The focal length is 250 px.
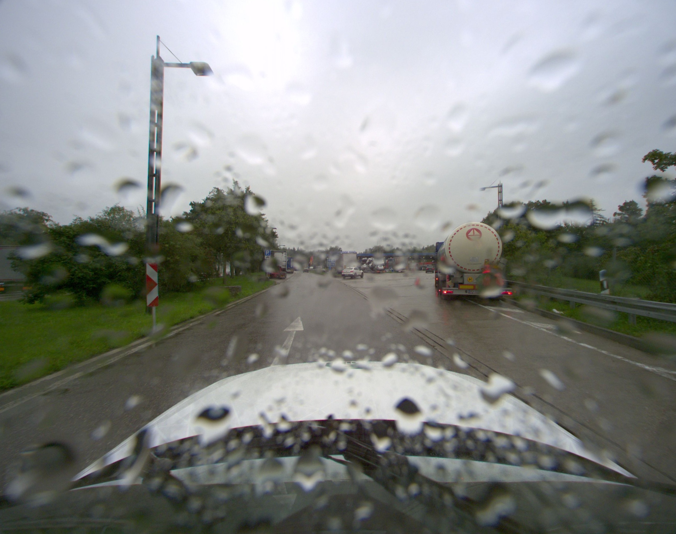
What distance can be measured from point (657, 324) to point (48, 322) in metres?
15.1

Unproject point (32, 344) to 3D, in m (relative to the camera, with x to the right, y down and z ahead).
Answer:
(-6.34, 1.60, 5.17)

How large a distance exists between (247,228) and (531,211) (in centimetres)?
3908

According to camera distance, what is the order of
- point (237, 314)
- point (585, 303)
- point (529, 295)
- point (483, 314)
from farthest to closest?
point (529, 295), point (237, 314), point (483, 314), point (585, 303)

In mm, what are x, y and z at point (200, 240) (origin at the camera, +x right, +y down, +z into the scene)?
(-8180, -1424, 14575)

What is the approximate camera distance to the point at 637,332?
495 centimetres

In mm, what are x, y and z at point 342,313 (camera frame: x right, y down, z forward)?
(-19, 1558, 8363)

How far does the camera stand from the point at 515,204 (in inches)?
1508

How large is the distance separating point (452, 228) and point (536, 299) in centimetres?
396

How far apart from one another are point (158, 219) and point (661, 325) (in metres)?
17.4

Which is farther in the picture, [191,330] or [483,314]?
[483,314]

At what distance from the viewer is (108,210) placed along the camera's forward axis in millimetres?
12000

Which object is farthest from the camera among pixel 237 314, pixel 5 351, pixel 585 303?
pixel 237 314

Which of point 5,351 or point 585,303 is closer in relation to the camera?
point 5,351

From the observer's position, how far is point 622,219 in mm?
5629

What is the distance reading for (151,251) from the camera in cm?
1223

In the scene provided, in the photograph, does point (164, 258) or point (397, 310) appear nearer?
point (164, 258)

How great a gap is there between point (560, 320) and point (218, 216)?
20.3m

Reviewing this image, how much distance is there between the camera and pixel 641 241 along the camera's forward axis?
216 inches

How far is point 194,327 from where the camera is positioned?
613 centimetres

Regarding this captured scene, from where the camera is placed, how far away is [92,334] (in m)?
5.46

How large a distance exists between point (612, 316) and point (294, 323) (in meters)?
8.03

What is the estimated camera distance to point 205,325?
6.54 metres
